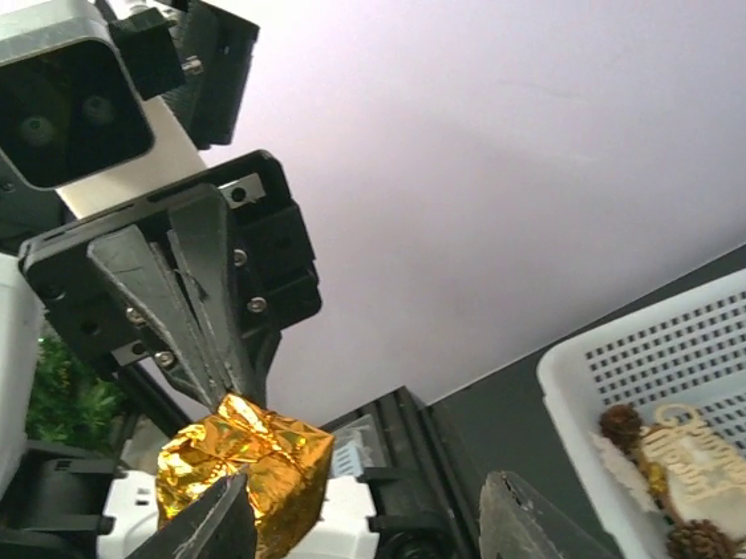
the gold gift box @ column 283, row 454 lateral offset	Left: 1.9 centimetres.
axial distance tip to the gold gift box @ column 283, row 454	2.2 centimetres.
